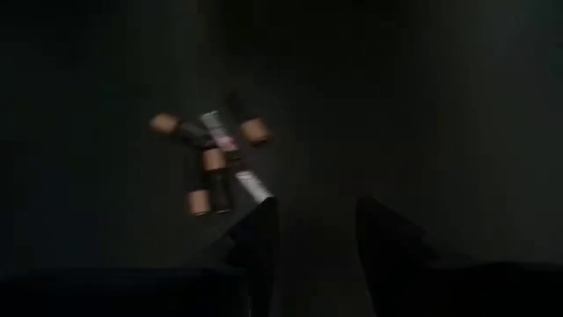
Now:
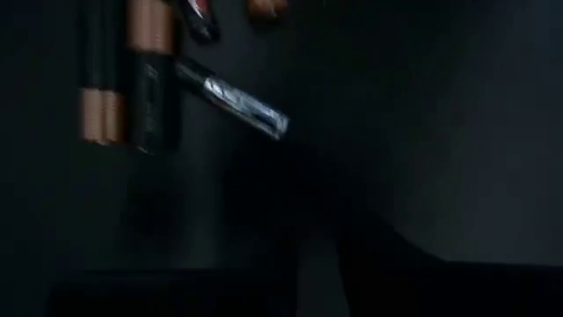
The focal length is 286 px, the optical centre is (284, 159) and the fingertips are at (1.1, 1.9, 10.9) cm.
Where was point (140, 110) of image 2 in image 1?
[216, 194]
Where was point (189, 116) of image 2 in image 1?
[236, 192]
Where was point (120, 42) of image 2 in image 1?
[202, 169]
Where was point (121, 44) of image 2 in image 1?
[202, 171]
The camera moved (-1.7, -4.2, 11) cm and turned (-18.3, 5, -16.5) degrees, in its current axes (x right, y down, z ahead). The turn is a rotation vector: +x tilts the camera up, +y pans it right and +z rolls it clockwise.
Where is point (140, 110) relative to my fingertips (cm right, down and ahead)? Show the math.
In image 1: (216, 194)
Lens distortion: small
Without the rotation = (216, 194) rotated by (18.3, -5, 16.5) degrees = (193, 77)
Disparity in x = 193 - 140 = 53 px
Pixels from centre = 193 - 284 = -91 px
Depth = (focal length * move right - pixels from centre * move ahead) / disparity = (286 * (-1.7) - (-91) * 11) / 53 = (-486.2 - (-1001)) / 53 = 514.8 / 53 = 9.7 cm
Right of the camera = (x - centre x) * depth / focal length = (140 - 284) * 9.7 / 286 = -4.9 cm
Down from the camera = (y - centre y) * depth / focal length = (110 - 159) * 9.7 / 286 = -1.7 cm
Offset = (right, down, depth) - fingertips = (-4.9, -1.7, 9.7) - (1.1, 1.9, 10.9) = (-6.0, -3.6, -1.2) cm
Between the fingers? no
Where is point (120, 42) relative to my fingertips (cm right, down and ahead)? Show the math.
In image 1: (202, 169)
Lens distortion: small
Without the rotation = (202, 169) rotated by (18.3, -5, 16.5) degrees = (183, 45)
Disparity in x = 183 - 120 = 63 px
Pixels from centre = 183 - 284 = -101 px
Depth = (focal length * move right - pixels from centre * move ahead) / disparity = (286 * (-1.7) - (-101) * 11) / 63 = (-486.2 - (-1111)) / 63 = 624.8 / 63 = 9.9 cm
Right of the camera = (x - centre x) * depth / focal length = (120 - 284) * 9.9 / 286 = -5.7 cm
Down from the camera = (y - centre y) * depth / focal length = (42 - 159) * 9.9 / 286 = -4.0 cm
Offset = (right, down, depth) - fingertips = (-5.7, -4.0, 9.9) - (1.1, 1.9, 10.9) = (-6.8, -5.9, -1.0) cm
Between the fingers? no
